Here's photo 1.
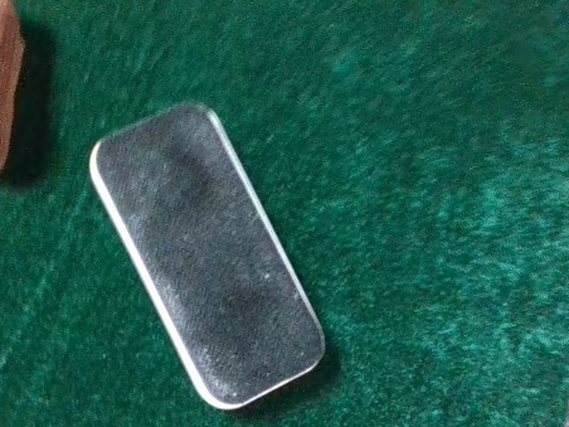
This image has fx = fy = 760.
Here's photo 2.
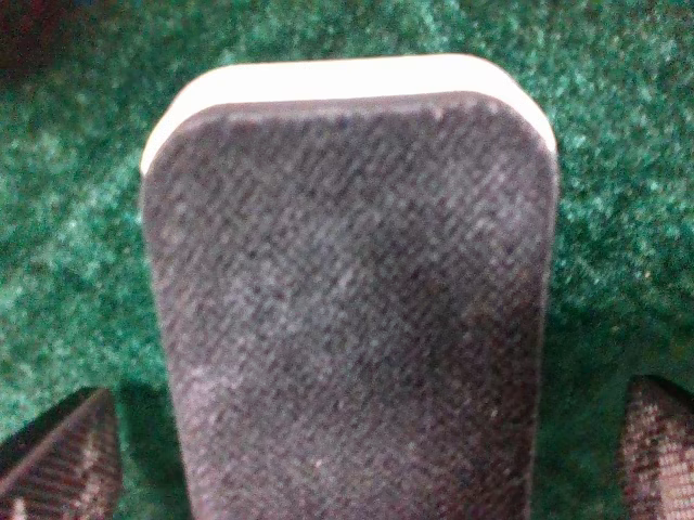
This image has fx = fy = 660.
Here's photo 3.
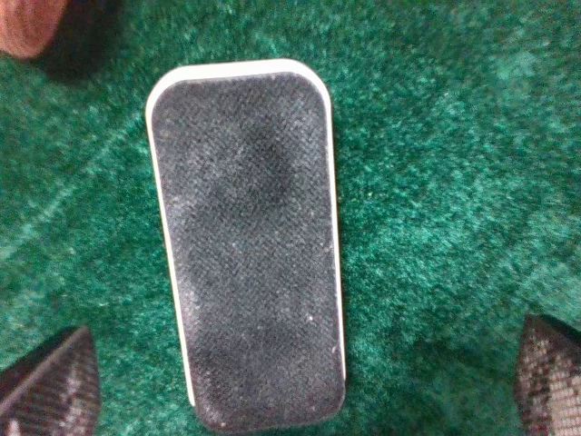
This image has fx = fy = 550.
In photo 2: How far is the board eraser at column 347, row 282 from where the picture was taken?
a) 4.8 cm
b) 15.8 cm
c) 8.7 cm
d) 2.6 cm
c

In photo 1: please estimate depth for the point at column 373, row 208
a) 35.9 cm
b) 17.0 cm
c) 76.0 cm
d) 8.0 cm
a

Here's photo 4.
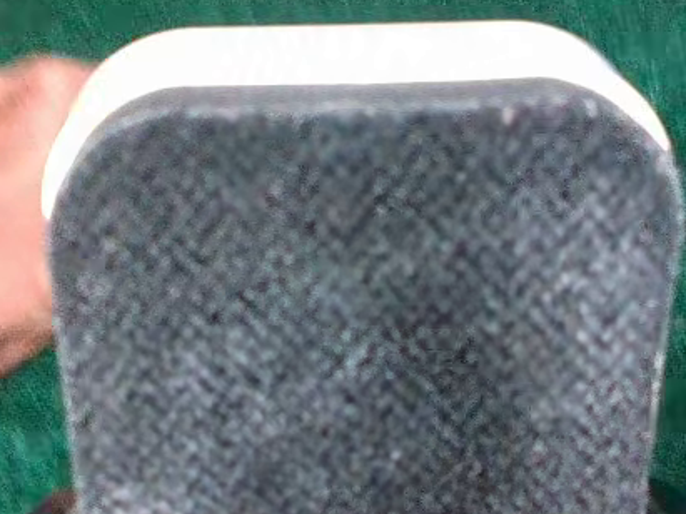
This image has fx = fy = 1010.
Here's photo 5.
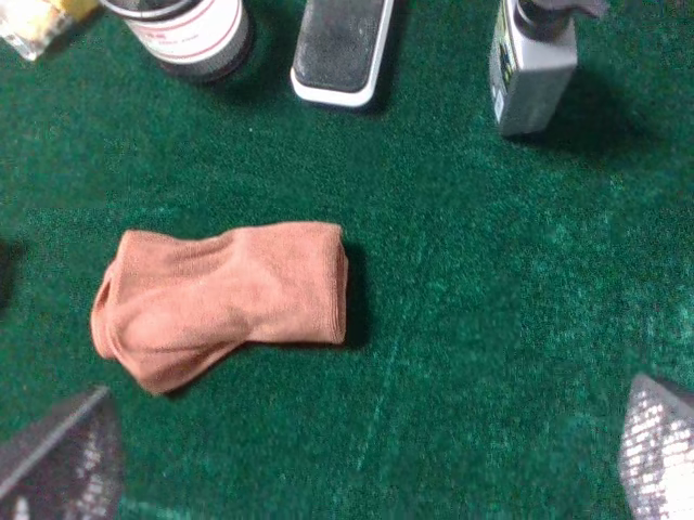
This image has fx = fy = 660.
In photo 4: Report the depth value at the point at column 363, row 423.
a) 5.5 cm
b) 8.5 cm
b

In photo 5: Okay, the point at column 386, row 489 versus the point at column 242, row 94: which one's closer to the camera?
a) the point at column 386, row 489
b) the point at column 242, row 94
a

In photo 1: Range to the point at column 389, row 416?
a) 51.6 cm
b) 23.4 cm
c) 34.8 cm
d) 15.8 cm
c

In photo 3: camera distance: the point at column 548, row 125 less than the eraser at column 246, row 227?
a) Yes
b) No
b

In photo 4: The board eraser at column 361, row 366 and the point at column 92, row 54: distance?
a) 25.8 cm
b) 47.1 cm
a

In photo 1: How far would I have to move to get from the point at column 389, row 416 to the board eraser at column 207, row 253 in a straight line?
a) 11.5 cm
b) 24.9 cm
a

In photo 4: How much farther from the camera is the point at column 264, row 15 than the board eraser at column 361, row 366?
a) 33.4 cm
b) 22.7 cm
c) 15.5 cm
b

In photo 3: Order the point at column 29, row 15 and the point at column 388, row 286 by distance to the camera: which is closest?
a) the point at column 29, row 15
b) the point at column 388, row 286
a

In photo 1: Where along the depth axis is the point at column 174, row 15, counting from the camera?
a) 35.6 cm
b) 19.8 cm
a

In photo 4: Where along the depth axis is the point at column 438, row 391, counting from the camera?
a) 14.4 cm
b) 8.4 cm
b

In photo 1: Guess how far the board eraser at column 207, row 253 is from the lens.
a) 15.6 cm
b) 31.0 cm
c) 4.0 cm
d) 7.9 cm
b

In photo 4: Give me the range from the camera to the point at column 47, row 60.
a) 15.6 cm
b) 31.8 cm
b

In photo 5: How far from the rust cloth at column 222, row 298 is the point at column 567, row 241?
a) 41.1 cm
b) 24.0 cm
b

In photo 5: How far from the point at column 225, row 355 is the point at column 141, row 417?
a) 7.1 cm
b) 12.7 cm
a

